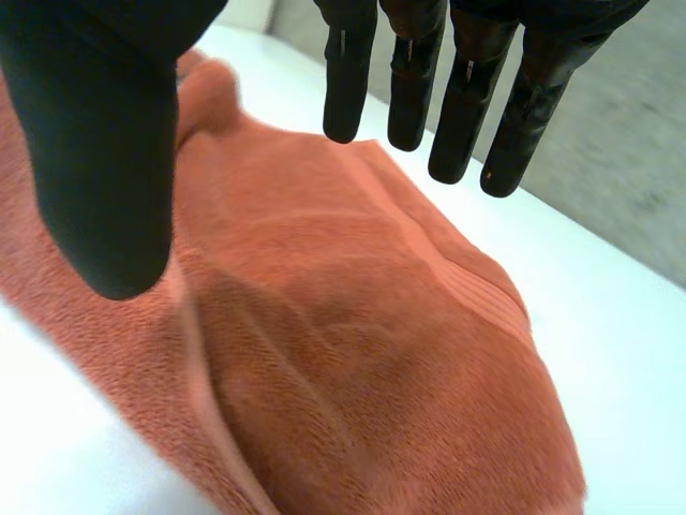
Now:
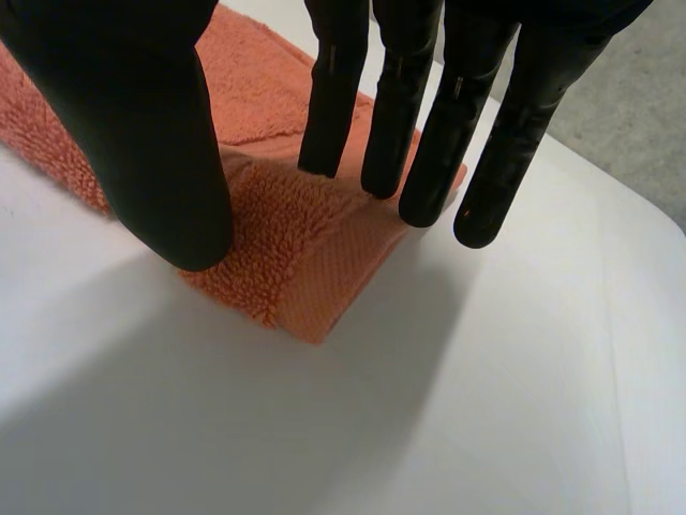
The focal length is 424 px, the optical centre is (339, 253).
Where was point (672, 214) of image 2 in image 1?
out of view
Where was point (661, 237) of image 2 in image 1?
out of view
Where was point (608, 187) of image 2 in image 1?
out of view
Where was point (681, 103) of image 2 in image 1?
out of view
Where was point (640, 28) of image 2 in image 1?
out of view
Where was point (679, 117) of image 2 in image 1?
out of view
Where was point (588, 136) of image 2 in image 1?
out of view
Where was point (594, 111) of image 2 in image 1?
out of view
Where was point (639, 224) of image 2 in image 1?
out of view
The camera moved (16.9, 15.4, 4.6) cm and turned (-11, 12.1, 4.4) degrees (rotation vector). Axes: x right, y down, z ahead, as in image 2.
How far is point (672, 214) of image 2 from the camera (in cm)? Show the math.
In image 1: out of view, so can't triangulate
Estimated depth ≈ 53.2 cm
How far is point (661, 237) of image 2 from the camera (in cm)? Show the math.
In image 1: out of view, so can't triangulate
Estimated depth ≈ 42.4 cm
